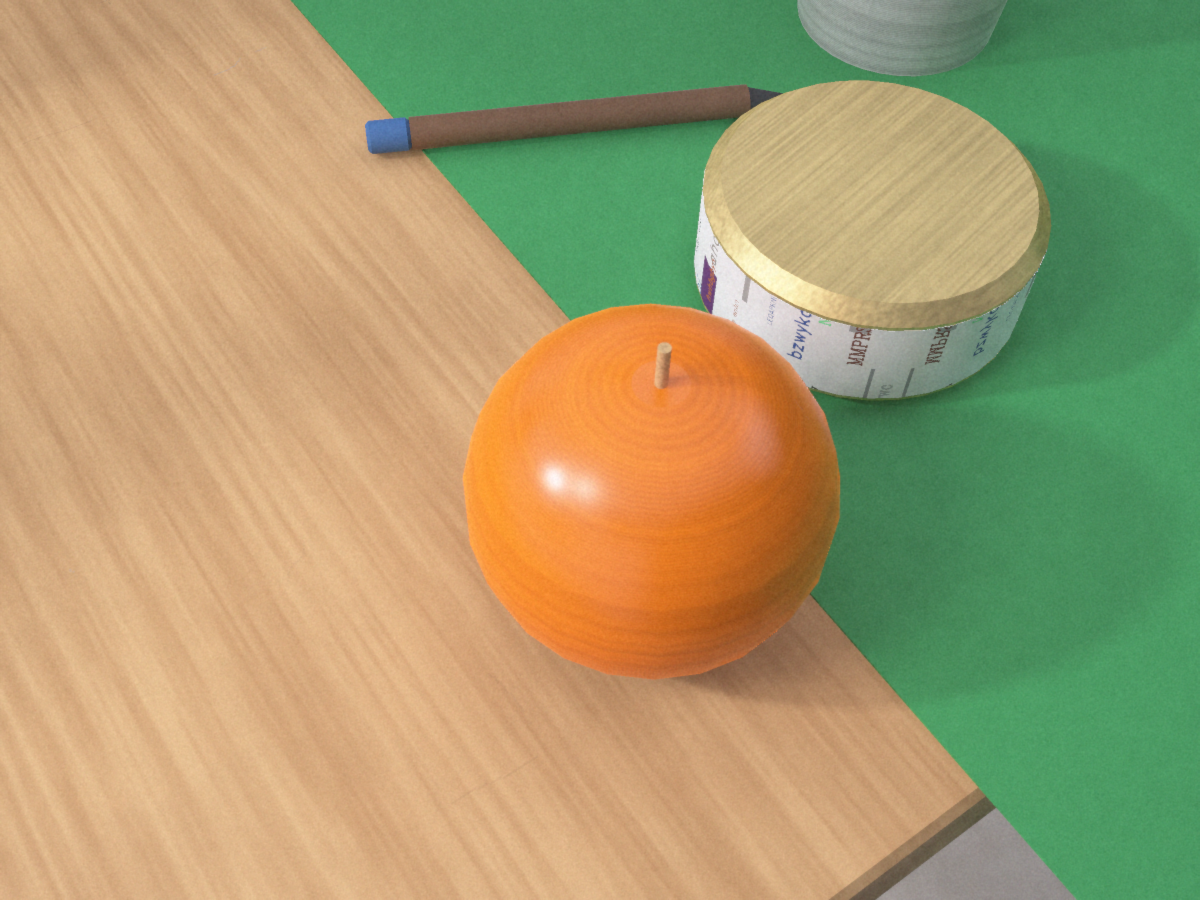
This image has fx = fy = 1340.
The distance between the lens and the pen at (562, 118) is 38 cm.
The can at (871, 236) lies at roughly 32 cm from the camera.
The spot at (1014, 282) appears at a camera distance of 31 cm.
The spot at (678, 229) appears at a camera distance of 36 cm.
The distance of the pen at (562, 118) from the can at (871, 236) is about 11 cm.
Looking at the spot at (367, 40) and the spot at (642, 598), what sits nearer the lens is the spot at (642, 598).
